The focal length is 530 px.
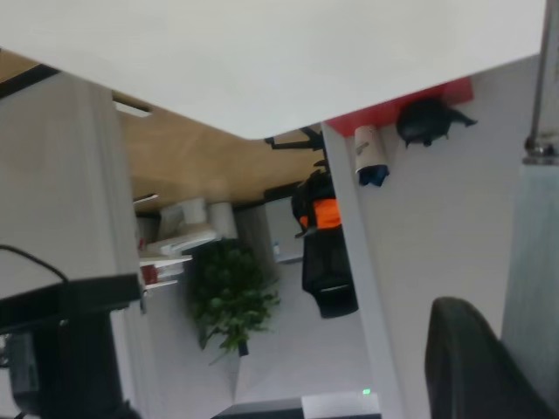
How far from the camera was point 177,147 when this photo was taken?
12.645ft

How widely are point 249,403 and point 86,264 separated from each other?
631.9cm

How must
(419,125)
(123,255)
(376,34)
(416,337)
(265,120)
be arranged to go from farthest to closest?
1. (123,255)
2. (416,337)
3. (419,125)
4. (265,120)
5. (376,34)

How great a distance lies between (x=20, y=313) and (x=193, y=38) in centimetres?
29.7

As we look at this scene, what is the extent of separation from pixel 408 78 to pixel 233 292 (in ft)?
23.379

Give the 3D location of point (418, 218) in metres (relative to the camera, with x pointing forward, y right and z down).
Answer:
(1.543, 0.384, 0.008)

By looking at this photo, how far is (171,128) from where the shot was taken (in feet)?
11.154

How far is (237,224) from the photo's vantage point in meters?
7.541

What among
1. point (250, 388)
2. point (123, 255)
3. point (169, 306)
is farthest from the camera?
point (250, 388)

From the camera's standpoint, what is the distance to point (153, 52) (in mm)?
409

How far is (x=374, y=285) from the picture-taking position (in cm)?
163.3

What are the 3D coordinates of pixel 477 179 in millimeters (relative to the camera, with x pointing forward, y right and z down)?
(1454, 518, -99)

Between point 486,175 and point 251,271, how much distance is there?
20.202 feet

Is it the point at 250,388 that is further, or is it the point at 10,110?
the point at 250,388

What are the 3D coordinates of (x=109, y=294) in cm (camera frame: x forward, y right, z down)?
(51.5, -16.8, 7.5)

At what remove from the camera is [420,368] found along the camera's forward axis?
1.609 metres

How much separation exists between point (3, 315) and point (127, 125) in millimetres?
2870

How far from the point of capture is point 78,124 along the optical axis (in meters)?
2.131

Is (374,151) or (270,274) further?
(270,274)

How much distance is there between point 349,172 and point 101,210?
1010mm

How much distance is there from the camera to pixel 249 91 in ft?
1.719

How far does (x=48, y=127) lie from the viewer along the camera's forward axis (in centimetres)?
218.3

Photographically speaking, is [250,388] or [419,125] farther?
[250,388]
